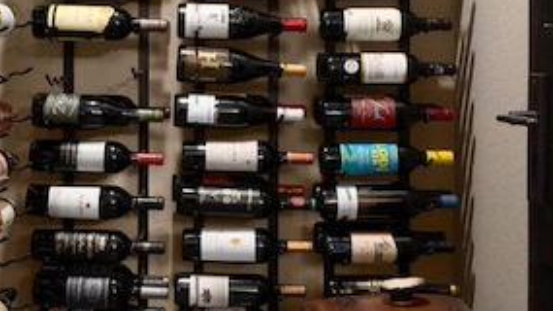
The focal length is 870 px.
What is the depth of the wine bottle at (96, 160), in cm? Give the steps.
Edges: (28, 157), (163, 158)
Physical size ≈ 31.2 cm
Size in the image = √((163 - 28)² + (158 - 157)²) = 135 px
Depth = focal length · physical size / size in the image = 870 · 31.2 / 135 = 201.1 cm
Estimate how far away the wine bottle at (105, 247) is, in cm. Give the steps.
Edges: (30, 244), (165, 248)
Physical size ≈ 31.0 cm
Size in the image = √((165 - 30)² + (248 - 244)²) = 135 px
Depth = focal length · physical size / size in the image = 870 · 31.0 / 135 = 199.8 cm
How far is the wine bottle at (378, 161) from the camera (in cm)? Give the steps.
Edges: (318, 161), (454, 155)
Physical size ≈ 31.2 cm
Size in the image = √((454 - 318)² + (161 - 155)²) = 136 px
Depth = focal length · physical size / size in the image = 870 · 31.2 / 136 = 199.6 cm
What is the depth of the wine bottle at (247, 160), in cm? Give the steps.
Edges: (180, 159), (315, 159)
Physical size ≈ 31.0 cm
Size in the image = 315 - 180 = 135 px
Depth = focal length · physical size / size in the image = 870 · 31.0 / 135 = 199.8 cm
